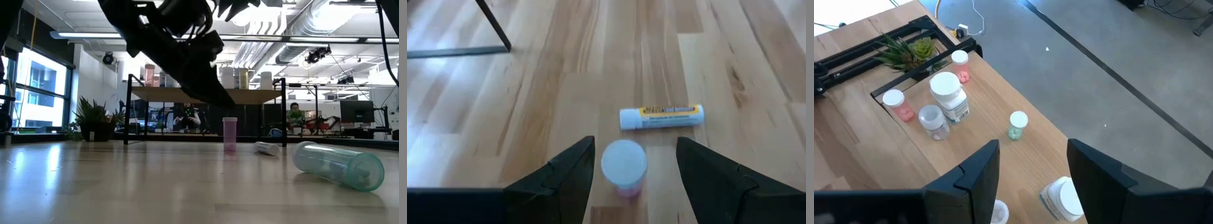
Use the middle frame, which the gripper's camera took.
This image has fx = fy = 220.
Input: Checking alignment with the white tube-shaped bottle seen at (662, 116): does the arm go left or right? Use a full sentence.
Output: Relative to my fingers, the white tube-shaped bottle seen at (662, 116) is on my right.
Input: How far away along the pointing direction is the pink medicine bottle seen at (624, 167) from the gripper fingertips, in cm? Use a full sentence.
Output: Along the gripper's pointing direction, the pink medicine bottle seen at (624, 167) lies ahead of the fingertips by 0.6 centimeters.
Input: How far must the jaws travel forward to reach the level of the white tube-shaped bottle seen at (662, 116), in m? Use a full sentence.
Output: The forward distance from the fingertips along the gripper's pointing direction to the white tube-shaped bottle seen at (662, 116) is 0.078 meters.
